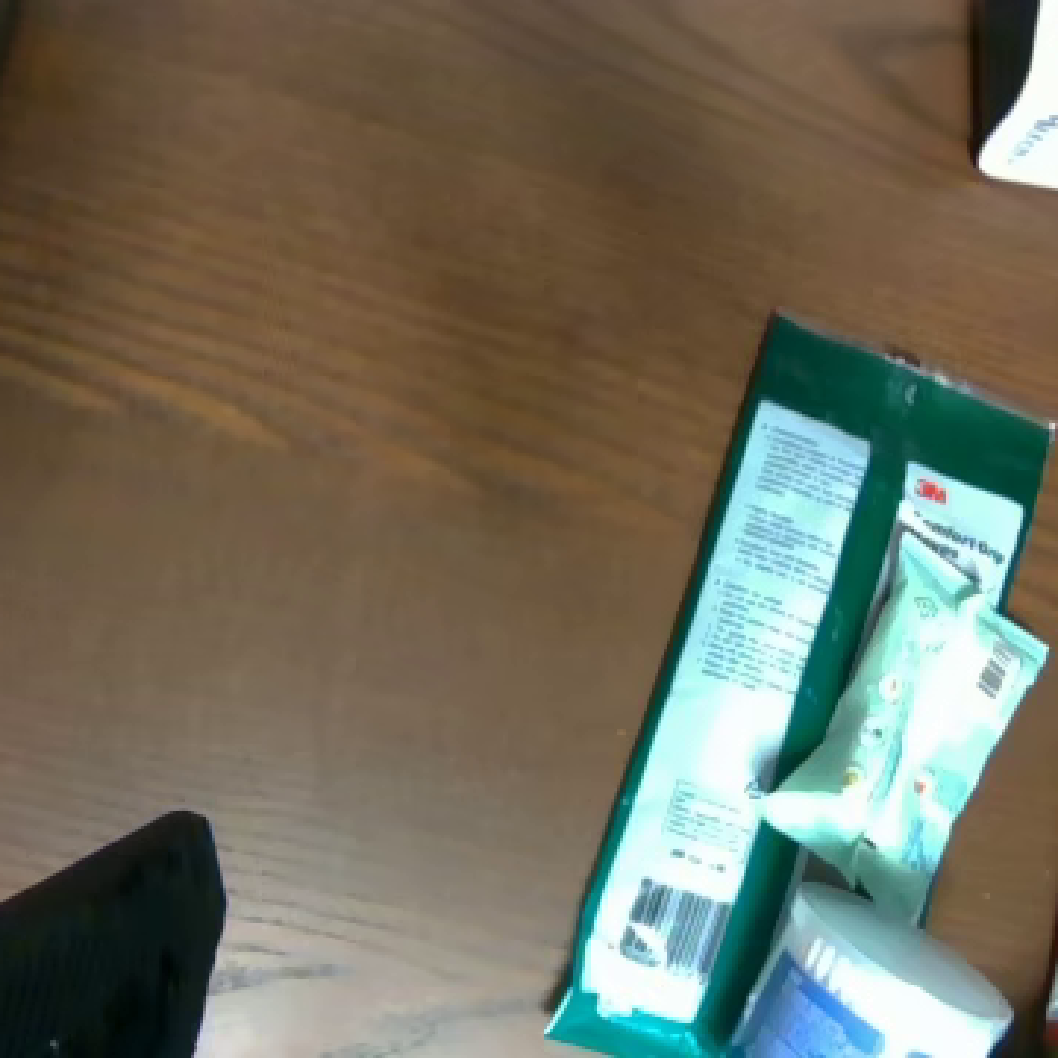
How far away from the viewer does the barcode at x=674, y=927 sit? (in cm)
I'd estimate 36 cm.
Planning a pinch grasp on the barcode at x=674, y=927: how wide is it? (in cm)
That'd be about 4 cm.
